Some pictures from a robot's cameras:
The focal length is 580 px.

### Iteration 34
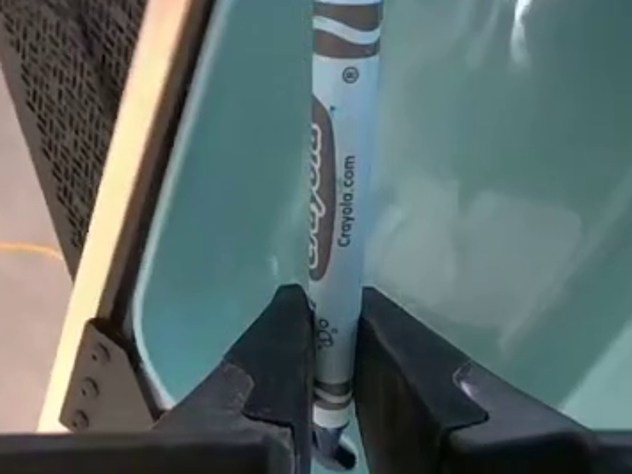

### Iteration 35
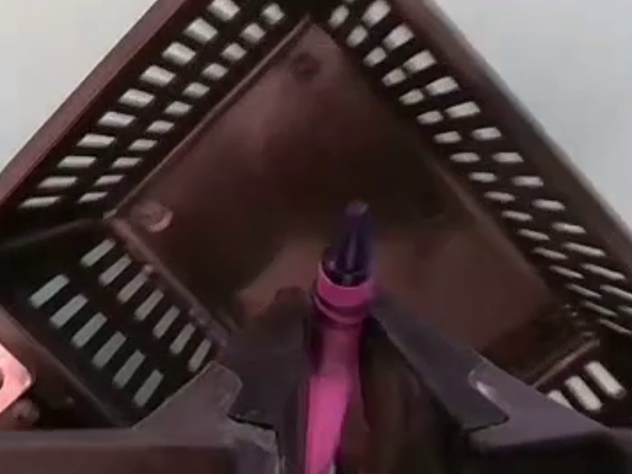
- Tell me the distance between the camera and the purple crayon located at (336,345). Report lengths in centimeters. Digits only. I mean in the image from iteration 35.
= 9.9
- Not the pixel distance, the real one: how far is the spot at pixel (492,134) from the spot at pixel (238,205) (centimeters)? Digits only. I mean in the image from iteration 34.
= 7.1
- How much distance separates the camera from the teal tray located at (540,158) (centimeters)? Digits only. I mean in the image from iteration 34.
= 15.2
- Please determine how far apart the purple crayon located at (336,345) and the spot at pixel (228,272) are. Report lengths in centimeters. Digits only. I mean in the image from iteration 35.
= 8.2
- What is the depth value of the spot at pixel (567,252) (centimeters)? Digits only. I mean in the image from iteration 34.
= 15.8
